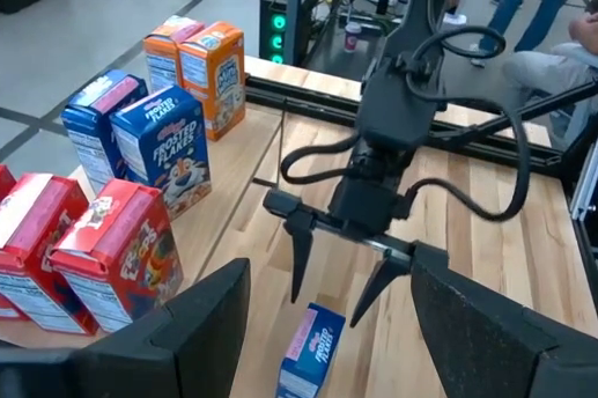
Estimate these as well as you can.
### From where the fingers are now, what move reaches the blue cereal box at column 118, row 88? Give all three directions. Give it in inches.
left by 7.1, then up by 1.8, then forward by 10.5

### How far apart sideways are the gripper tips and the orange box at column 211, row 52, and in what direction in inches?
left by 4.4

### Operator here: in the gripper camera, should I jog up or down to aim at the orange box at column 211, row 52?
up

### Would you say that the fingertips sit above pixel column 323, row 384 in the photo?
yes

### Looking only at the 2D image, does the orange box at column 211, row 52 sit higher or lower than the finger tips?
higher

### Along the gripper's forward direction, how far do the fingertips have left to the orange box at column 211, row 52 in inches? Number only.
13.8

